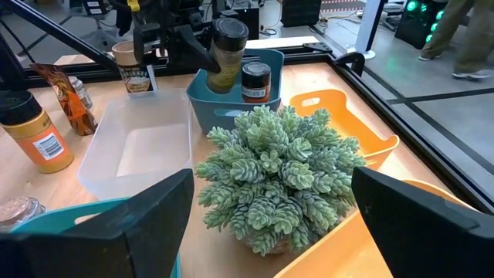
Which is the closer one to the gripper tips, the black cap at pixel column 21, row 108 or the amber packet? black cap
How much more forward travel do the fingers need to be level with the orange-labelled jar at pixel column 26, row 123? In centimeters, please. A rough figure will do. 20
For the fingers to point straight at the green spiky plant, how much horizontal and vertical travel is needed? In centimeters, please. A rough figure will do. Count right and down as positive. 2, 5
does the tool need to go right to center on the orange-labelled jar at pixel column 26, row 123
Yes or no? no
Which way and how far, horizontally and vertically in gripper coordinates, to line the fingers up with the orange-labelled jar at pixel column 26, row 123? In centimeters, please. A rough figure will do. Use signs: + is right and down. -29, 4
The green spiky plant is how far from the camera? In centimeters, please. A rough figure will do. 20
